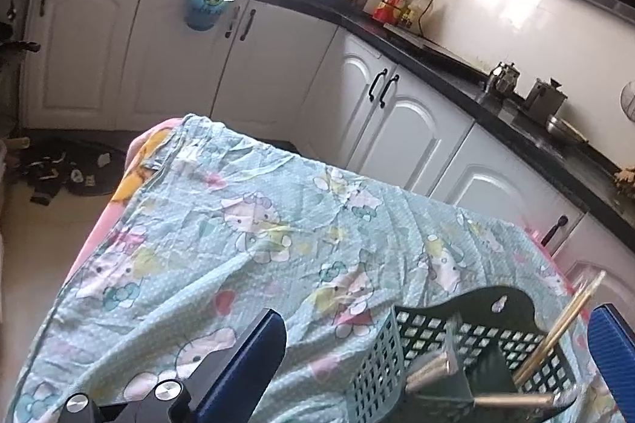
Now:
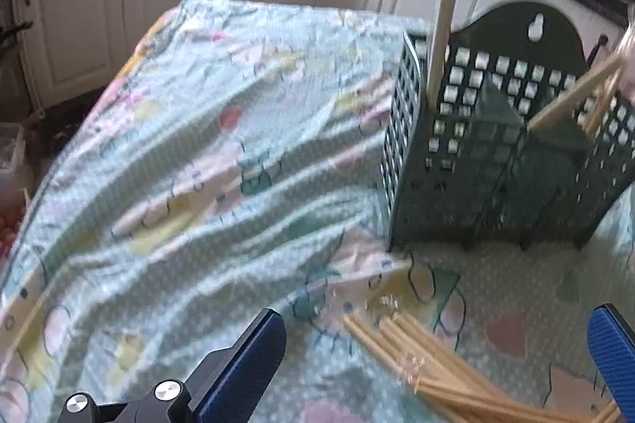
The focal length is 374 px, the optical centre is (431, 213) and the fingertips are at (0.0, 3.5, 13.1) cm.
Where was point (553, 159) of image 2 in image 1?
[490, 413]
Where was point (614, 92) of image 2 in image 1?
[553, 345]
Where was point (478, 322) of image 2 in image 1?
out of view
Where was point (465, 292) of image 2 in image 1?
out of view
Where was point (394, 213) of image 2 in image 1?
out of view
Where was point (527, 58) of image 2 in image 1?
[486, 323]
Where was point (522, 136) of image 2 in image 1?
[469, 406]
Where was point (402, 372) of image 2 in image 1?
out of view
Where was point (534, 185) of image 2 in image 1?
out of view
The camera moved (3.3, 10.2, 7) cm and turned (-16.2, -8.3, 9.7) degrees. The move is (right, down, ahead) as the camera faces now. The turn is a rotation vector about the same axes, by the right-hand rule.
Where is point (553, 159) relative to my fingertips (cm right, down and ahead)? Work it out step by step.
Same point in image 1: (490, 413)
Lens distortion: too large to triangulate
Depth by eye ~ 21.8 cm
Right of the camera ~ 7.5 cm
Down from the camera ~ -3.3 cm
Offset = (right, down, depth) - fingertips = (7.5, -3.3, 21.8) - (0.0, 3.5, 13.1) = (7.5, -6.8, 8.7) cm
Would the fingertips close on that exact spot? no
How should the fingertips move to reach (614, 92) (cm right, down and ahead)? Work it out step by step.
Same point in image 1: (553, 345)
Lens distortion: too large to triangulate
Depth by eye ~ 25.2 cm
Right of the camera ~ 14.0 cm
Down from the camera ~ -9.4 cm
Offset = (right, down, depth) - fingertips = (14.0, -9.4, 25.2) - (0.0, 3.5, 13.1) = (14.0, -12.9, 12.1) cm
Would the fingertips close on that exact spot? no
